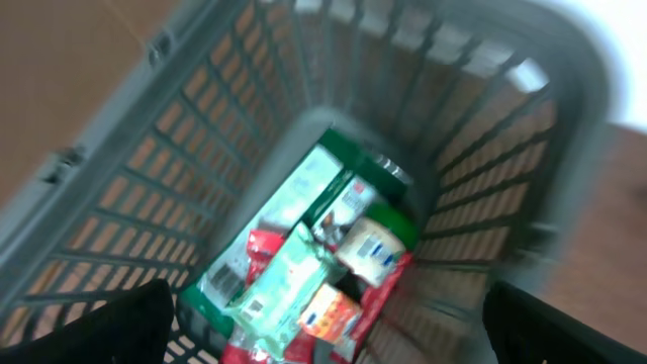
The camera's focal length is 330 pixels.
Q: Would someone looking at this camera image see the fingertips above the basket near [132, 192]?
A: No.
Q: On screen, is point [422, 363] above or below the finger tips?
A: In the picture, point [422, 363] is below the finger tips.
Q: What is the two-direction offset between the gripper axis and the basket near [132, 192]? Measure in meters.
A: It's 0.157m left and 0.053m down.
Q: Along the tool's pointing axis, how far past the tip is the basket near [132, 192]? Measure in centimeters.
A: 16.5cm forward.
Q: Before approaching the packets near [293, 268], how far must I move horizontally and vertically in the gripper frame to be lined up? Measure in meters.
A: The gripper should go 0.037m left and 0.181m down.
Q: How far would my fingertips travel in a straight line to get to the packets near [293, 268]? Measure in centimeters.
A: The fingertips are 28.8cm from the packets near [293, 268].
